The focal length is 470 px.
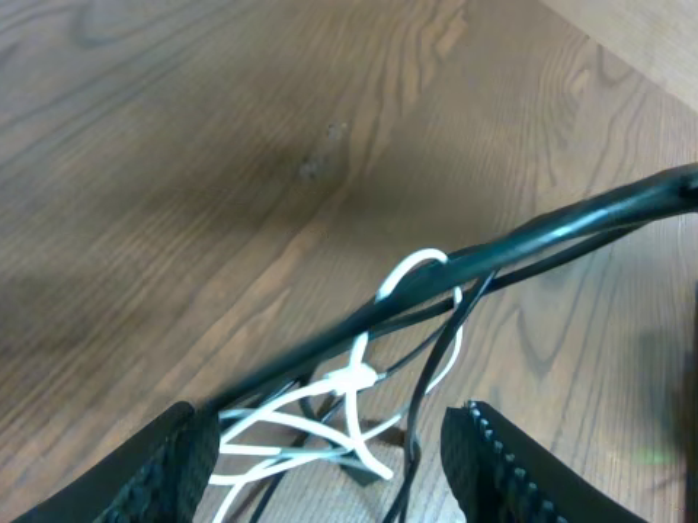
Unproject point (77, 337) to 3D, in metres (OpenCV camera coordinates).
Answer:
(-0.167, 0.047, 0.284)

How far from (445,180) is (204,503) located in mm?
345

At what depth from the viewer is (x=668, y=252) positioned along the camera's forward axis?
0.551m

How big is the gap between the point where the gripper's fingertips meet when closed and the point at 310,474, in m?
0.230

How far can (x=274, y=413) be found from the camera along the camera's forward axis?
1.006ft

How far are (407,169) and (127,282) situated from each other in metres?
0.270

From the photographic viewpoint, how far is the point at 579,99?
2.073ft

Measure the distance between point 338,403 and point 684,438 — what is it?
33.4 centimetres

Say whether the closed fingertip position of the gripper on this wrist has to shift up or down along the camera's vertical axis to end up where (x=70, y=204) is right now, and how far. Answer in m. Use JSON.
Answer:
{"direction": "up", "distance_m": 0.074}

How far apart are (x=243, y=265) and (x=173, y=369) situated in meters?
0.090

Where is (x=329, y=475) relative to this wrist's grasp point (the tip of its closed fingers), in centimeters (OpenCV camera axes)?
(-0.9, 10.5, 20.9)

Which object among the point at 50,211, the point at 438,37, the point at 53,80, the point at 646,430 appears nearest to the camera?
the point at 50,211

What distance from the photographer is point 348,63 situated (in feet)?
1.617

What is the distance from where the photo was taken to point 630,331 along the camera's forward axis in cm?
46.9

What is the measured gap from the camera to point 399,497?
1.028 feet

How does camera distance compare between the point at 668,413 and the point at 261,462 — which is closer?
the point at 261,462

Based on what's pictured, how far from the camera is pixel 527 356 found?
0.407 metres

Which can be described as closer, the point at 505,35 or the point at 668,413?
the point at 668,413

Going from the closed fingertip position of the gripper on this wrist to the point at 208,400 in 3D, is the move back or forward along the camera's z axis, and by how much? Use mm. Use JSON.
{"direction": "forward", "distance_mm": 200}

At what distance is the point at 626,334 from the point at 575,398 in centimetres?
10.6

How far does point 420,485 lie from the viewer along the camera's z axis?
1.060 feet

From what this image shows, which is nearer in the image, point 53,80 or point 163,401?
point 163,401

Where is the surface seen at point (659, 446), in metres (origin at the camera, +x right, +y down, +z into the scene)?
(0.270, 0.162, 0.418)

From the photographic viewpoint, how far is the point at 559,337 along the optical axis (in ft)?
1.412

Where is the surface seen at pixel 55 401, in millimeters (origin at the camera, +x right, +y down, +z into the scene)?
(-169, 81, 265)

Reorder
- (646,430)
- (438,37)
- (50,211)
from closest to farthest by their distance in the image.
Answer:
(50,211) < (646,430) < (438,37)
